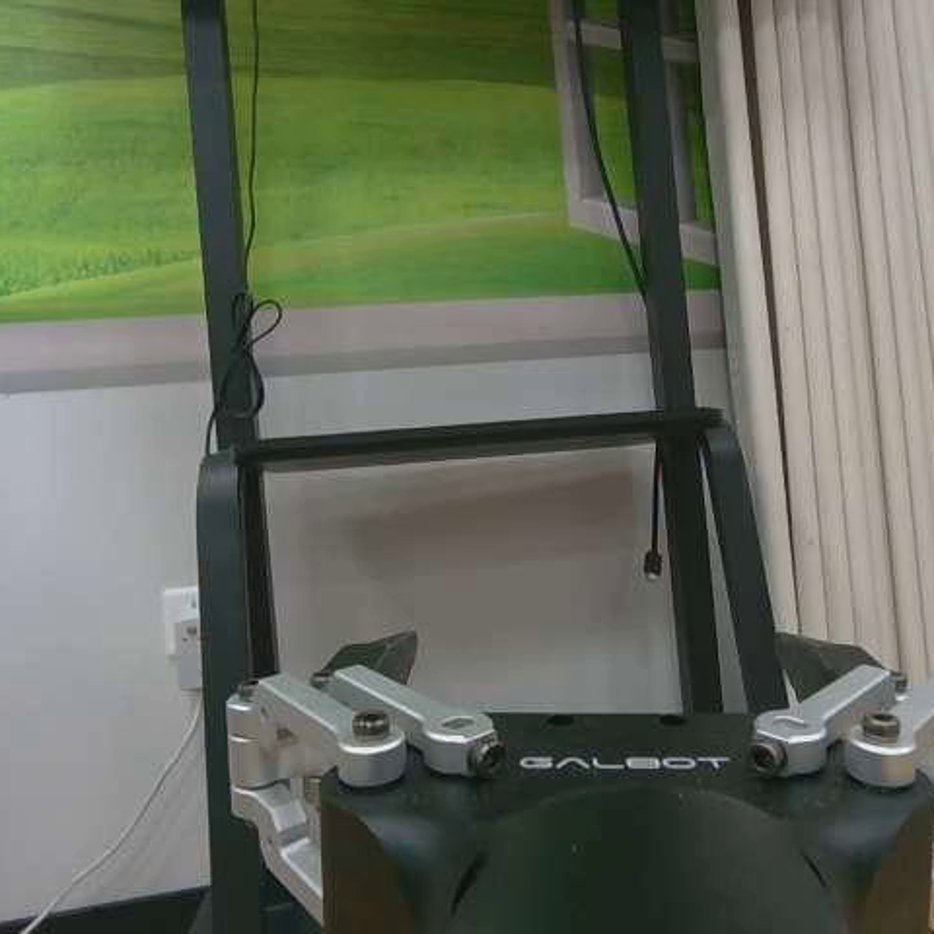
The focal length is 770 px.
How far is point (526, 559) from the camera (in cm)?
101.6
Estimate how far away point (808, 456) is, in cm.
94.8
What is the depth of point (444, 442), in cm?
72.1
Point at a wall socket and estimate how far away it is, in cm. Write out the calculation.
Pixel: (183, 623)
Endpoints: (180, 588), (183, 689)
Size in pixels = sqrt((183 - 180)**2 + (689 - 588)**2) = 101 px
Real size ~ 12.3 cm
Depth = focal length * real size / size in pixels = 770 * 12.3 / 101 = 93.8 cm
